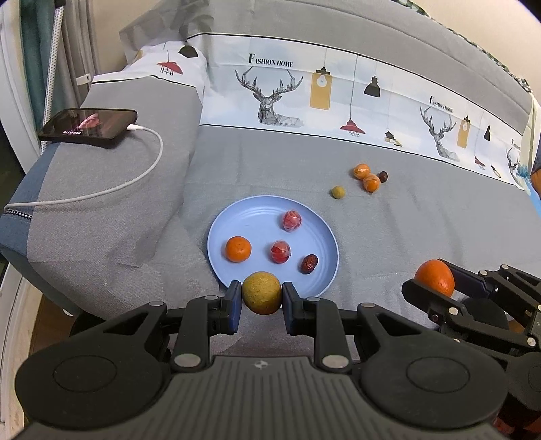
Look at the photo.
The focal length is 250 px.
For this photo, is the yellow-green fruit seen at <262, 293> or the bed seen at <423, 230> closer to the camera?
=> yellow-green fruit
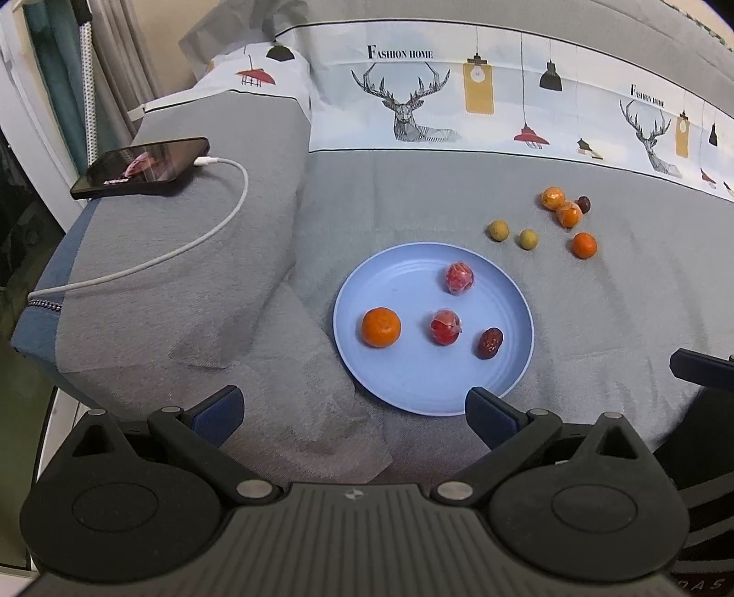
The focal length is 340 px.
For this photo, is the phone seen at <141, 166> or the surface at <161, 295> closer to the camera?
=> surface at <161, 295>
